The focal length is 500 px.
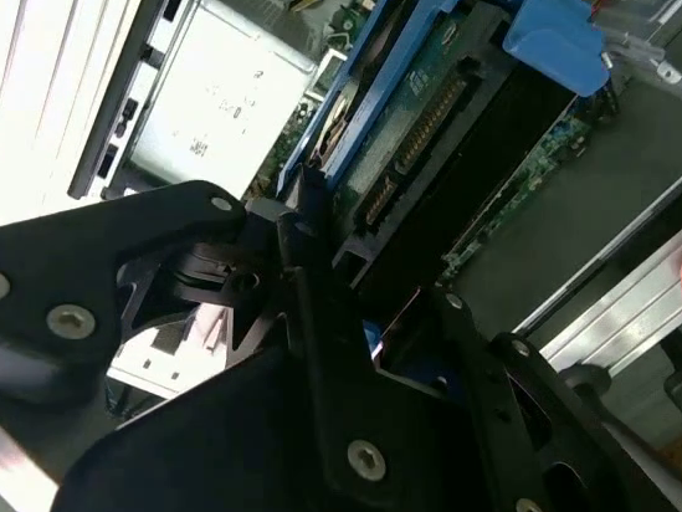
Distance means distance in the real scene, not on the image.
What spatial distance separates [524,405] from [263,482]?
70 millimetres

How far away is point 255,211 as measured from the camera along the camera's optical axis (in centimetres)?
11.8

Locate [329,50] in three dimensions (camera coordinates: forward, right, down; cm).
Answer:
(40.1, -0.9, -16.9)

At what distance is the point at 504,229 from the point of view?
1.646ft

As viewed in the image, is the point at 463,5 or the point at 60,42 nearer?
the point at 463,5

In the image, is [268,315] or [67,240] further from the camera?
[268,315]

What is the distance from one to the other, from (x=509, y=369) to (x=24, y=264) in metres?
0.099

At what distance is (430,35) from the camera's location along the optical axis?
0.124 metres

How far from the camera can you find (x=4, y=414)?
6.1 centimetres

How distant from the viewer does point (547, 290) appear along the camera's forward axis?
38.3 centimetres

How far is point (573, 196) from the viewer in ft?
1.393

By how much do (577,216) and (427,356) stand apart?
342 mm

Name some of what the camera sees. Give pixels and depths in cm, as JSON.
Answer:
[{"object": "disk", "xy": [447, 114], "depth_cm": 10.3}]

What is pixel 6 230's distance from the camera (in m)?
0.073

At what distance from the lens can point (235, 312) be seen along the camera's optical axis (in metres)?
0.110

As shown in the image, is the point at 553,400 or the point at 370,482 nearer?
the point at 370,482

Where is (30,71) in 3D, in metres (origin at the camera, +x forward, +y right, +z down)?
(0.439, -0.289, -0.172)
